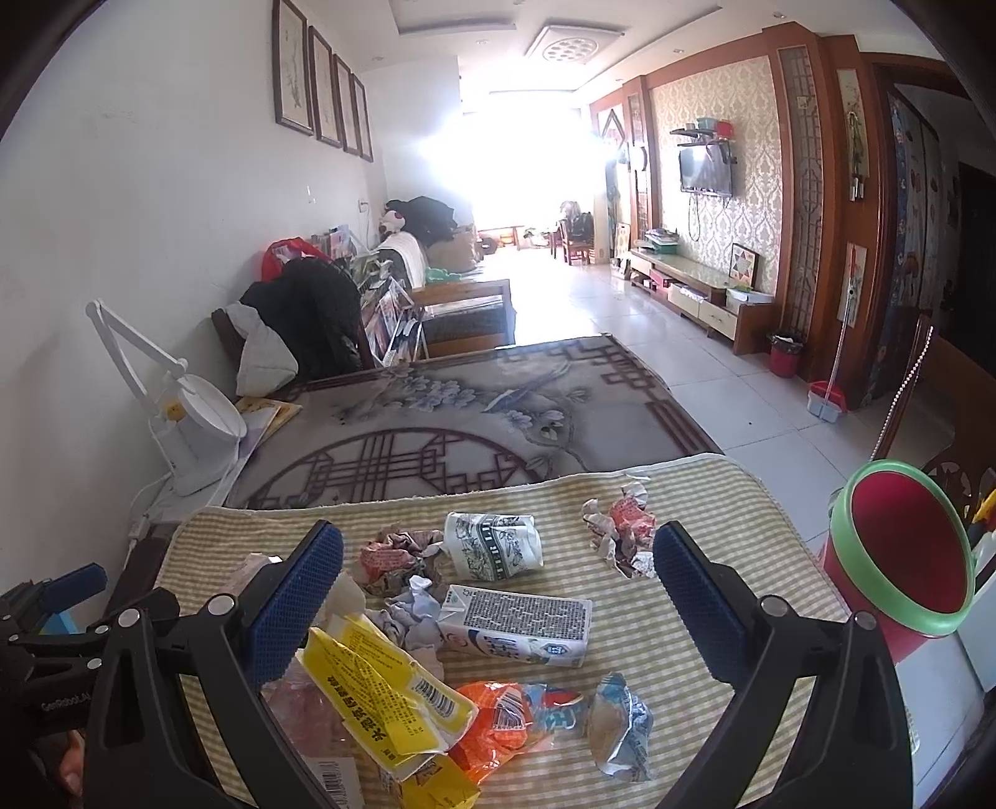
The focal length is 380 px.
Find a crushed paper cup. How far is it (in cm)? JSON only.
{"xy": [492, 545], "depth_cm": 33.0}
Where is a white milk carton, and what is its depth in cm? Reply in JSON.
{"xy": [517, 626], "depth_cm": 24.2}
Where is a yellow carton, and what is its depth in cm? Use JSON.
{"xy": [380, 691], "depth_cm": 17.2}
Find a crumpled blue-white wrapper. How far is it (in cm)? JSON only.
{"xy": [620, 725], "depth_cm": 17.4}
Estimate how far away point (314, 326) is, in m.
0.826
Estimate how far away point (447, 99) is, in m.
2.544
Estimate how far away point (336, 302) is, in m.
0.865
